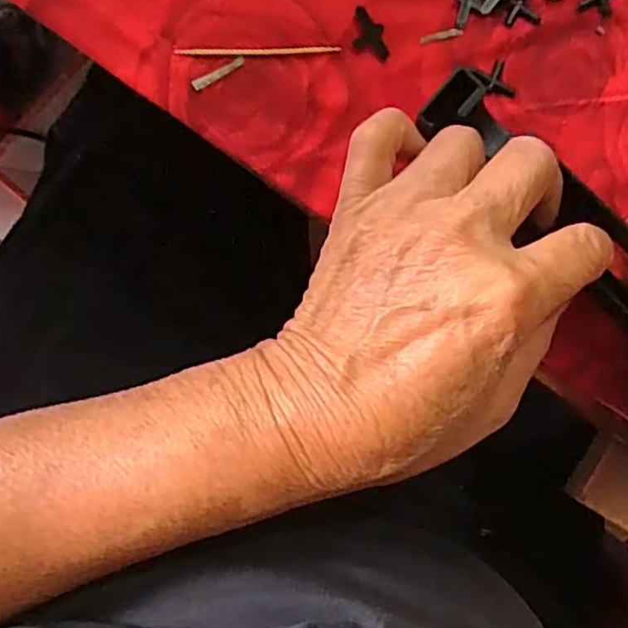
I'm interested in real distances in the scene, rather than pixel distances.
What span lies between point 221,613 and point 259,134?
0.582 ft

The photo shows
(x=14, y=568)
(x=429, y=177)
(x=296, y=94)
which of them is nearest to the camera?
(x=14, y=568)

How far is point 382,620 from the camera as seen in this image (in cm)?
21.3

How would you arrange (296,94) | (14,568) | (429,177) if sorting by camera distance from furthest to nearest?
(296,94) → (429,177) → (14,568)

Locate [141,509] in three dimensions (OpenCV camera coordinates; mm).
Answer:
(-51, 59, 193)

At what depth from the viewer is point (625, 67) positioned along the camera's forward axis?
272 millimetres

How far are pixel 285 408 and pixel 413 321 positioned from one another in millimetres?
48

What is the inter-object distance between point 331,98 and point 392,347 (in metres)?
0.114

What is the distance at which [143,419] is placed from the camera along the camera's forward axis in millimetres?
204

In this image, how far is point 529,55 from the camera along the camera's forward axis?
0.270 meters

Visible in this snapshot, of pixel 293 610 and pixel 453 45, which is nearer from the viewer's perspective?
pixel 293 610

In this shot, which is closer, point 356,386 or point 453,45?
point 356,386

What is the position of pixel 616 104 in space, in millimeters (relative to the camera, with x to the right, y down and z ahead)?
(128, -88, 273)

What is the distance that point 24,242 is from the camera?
0.371 m

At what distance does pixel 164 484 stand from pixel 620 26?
0.837ft

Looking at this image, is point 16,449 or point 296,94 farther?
point 296,94

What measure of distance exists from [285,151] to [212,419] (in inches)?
4.53

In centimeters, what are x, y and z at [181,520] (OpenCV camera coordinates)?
(-4.0, 6.3, 19.5)

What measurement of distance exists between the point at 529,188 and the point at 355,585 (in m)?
0.151

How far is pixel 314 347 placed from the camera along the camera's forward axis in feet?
0.697

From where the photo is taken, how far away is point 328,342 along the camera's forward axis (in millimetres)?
212

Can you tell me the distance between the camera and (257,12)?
260 millimetres

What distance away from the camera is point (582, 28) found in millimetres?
271
